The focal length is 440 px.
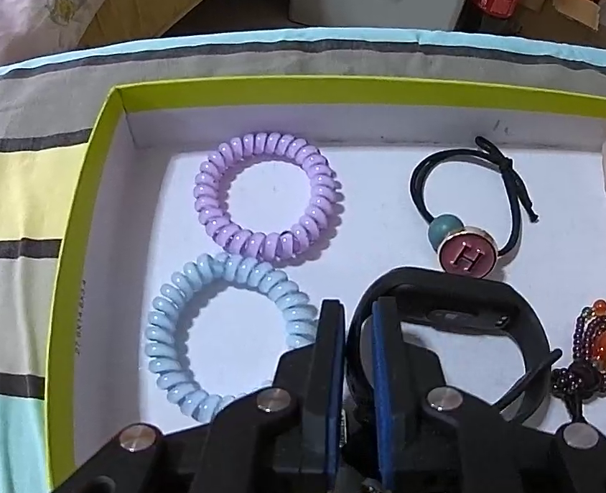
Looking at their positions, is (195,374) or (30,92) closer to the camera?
(195,374)

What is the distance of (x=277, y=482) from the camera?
71 mm

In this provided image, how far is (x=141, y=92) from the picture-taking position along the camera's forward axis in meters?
0.14

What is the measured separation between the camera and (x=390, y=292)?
0.13 meters

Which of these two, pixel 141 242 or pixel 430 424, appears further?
pixel 141 242

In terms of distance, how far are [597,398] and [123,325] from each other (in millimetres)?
167

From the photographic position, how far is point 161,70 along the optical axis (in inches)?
7.43

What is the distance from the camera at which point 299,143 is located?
16.2 cm

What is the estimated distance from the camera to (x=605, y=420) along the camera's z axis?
125 millimetres

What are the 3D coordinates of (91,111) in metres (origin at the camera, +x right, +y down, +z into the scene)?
(-0.096, -0.057, 0.175)

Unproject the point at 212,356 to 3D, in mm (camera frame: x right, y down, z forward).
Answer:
(-28, 34, 133)

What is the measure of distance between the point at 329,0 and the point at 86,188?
911mm

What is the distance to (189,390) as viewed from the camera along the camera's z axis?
0.408 ft

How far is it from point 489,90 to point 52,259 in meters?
0.18

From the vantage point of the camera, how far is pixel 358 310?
0.13 m

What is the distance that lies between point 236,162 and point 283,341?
6.9 centimetres

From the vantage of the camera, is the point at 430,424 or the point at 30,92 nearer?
the point at 430,424

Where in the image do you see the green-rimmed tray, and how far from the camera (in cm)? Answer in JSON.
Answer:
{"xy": [75, 279], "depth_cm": 11.7}
